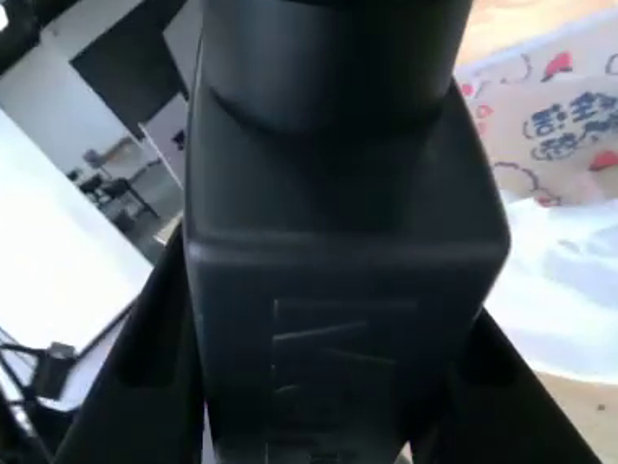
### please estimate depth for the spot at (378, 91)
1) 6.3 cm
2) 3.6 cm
1

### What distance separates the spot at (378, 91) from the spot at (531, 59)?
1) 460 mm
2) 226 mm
1

